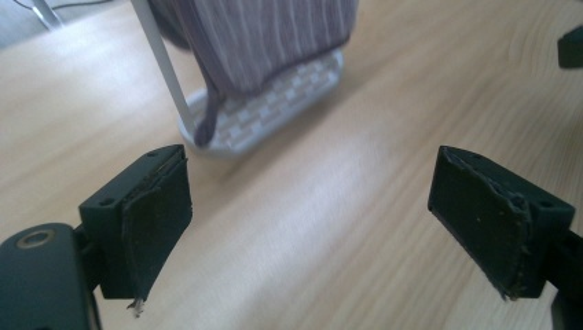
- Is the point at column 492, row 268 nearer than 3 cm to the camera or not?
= No
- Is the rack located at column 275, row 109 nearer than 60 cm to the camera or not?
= Yes
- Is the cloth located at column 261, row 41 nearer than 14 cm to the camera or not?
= No
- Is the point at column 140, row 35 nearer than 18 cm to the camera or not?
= No
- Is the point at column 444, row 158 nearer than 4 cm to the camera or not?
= No
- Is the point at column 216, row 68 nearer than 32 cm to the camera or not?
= Yes
